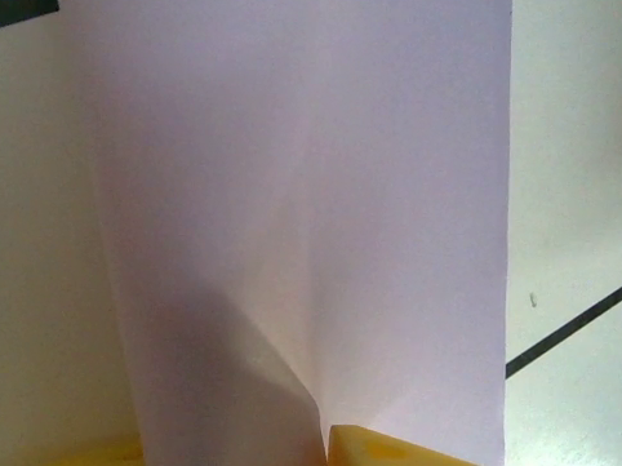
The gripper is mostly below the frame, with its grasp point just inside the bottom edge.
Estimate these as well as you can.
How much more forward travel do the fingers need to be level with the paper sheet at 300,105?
Roughly 1.9 centimeters.
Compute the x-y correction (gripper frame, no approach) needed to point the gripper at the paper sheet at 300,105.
0.8 centimeters to the right and 5.8 centimeters up.
